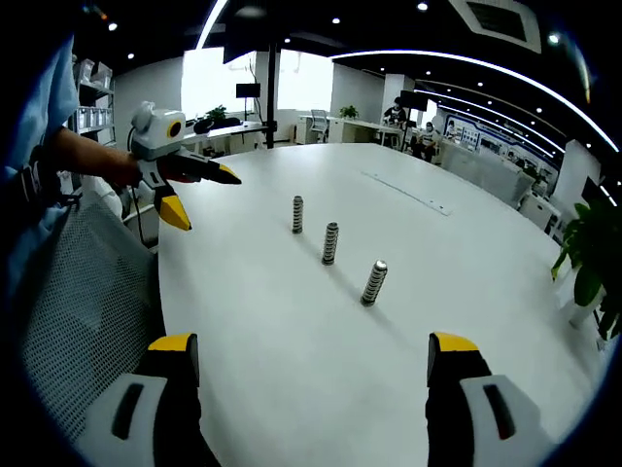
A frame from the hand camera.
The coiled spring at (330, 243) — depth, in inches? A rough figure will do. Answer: Along the camera's viewing axis, the coiled spring at (330, 243) is 10 in out.
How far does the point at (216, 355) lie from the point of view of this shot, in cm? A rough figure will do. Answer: The estimated depth of the point at (216, 355) from the camera is 16 cm.
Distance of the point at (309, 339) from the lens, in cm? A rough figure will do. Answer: The distance from the camera to the point at (309, 339) is 18 cm.
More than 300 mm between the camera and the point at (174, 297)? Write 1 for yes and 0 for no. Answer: 0
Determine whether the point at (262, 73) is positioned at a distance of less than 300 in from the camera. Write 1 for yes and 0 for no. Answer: 1
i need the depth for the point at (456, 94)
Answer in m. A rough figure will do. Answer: Looking through the camera, the point at (456, 94) is about 3.94 m away.
